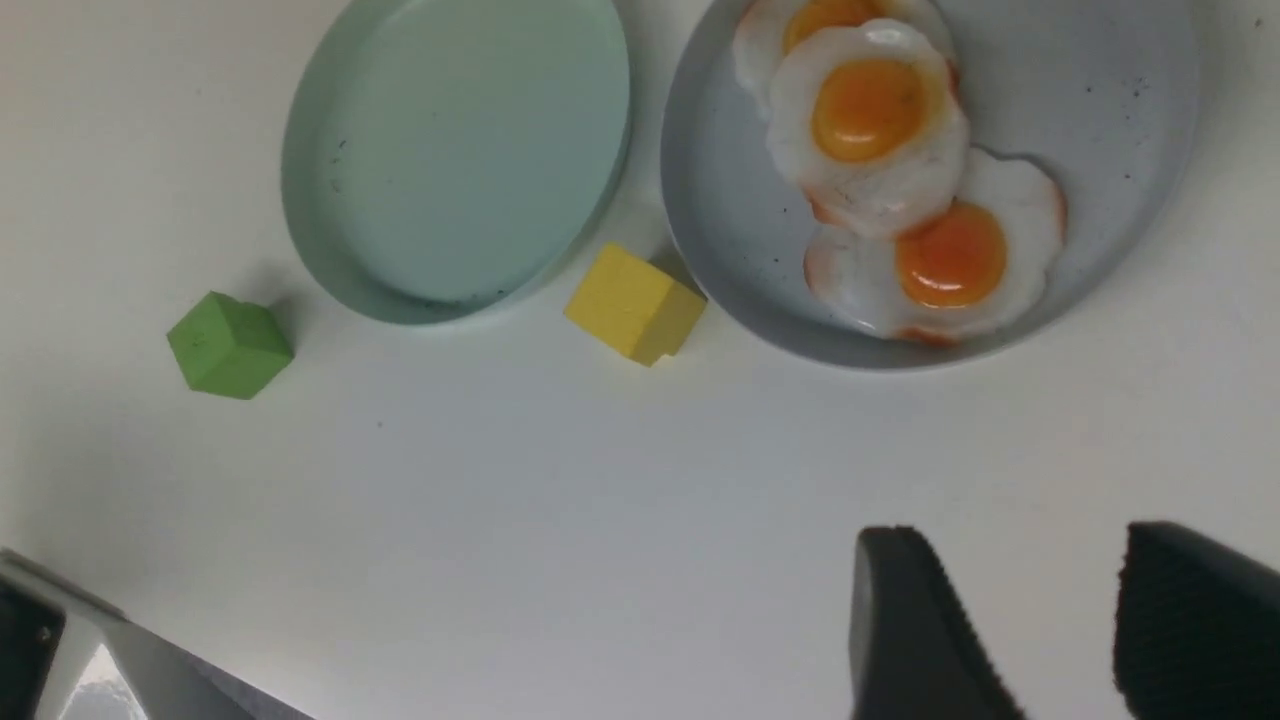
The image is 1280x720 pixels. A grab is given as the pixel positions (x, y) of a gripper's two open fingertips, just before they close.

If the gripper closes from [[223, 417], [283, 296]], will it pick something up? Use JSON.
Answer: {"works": true}

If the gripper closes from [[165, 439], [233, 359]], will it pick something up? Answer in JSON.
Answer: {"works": false, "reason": "finger_hits_object"}

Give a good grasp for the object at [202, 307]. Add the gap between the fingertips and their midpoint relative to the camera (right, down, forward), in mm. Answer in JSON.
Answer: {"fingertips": [[205, 411], [297, 302]], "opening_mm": 75, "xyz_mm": [-200, -9, 446]}

